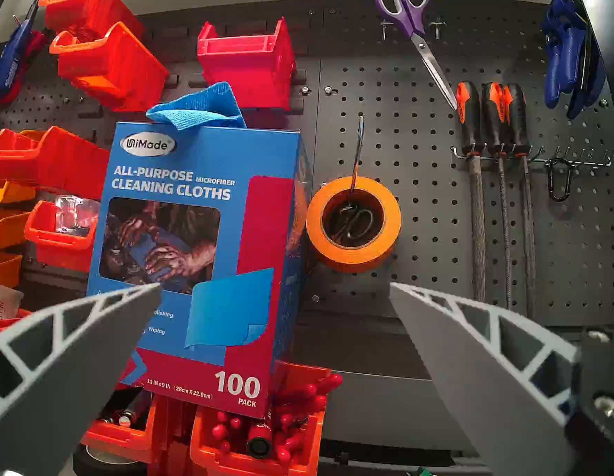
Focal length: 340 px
The photo places point x=384, y=166 at a depth of 47 centimetres.
Looking through the camera, point x=209, y=55 is about 37 centimetres away.
Between point x=414, y=431 and point x=345, y=26, the one lying at greater depth is point x=345, y=26.
A string stretched from point x=414, y=431 to point x=137, y=187 would measure 40 centimetres.
The range from the camera to point x=415, y=270 is 45 centimetres.
From the camera's viewpoint, the farther of point x=38, y=207 and point x=137, y=187 is point x=38, y=207.
